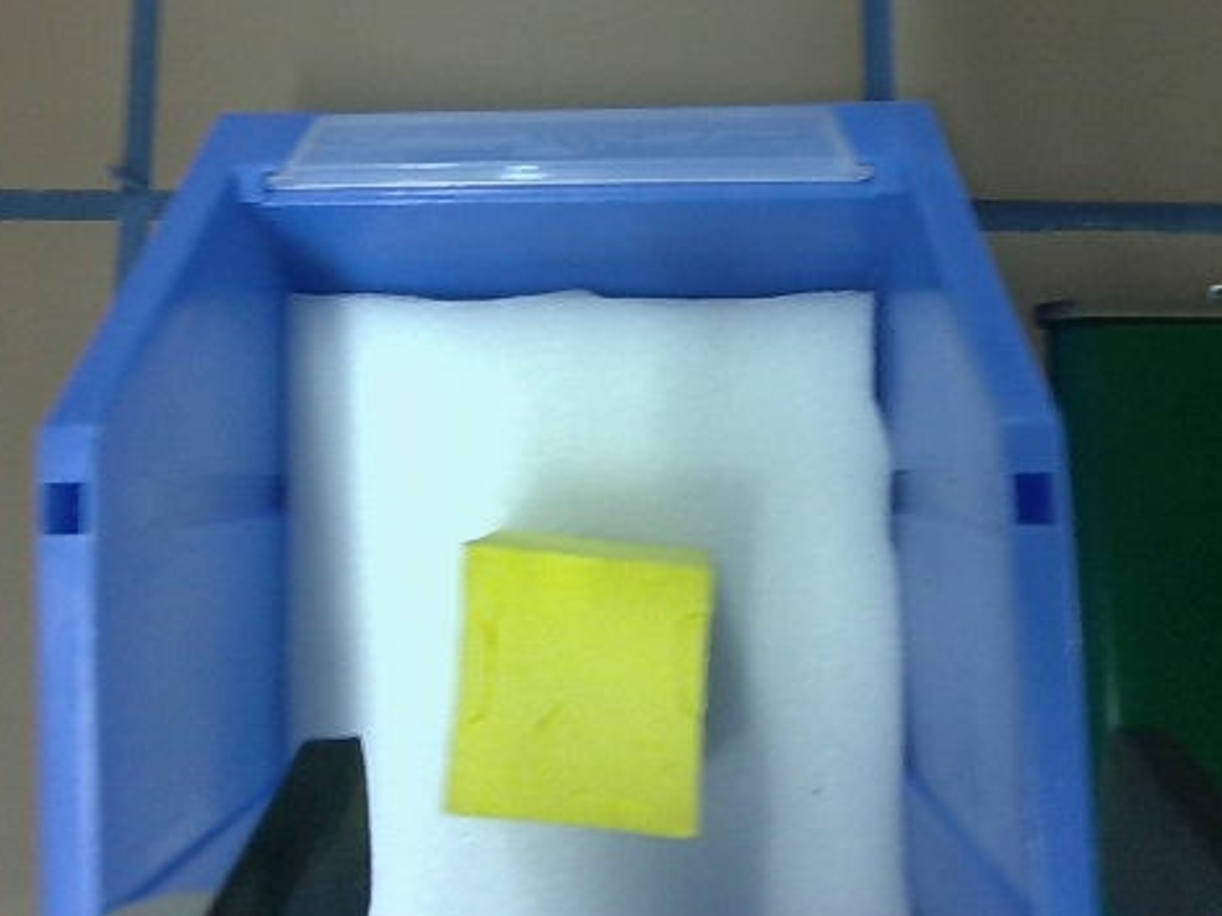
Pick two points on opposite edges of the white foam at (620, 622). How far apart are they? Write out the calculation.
Actual span ≈ 15.8 cm
Opposite edges: (291, 622), (898, 622)
Span in pixels = 898 − 291 = 607 px
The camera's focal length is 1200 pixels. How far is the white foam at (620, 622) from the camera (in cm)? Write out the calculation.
Distance from the camera = focal length × actual span / span in pixels = 1200 × 15.8 / 607 = 31.2 cm
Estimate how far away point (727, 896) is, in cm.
30.8
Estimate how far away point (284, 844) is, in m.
0.117
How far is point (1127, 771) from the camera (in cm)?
13.2
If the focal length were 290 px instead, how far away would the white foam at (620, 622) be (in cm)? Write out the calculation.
Distance from the camera = focal length × actual span / span in pixels = 290 × 15.8 / 607 = 7.5 cm
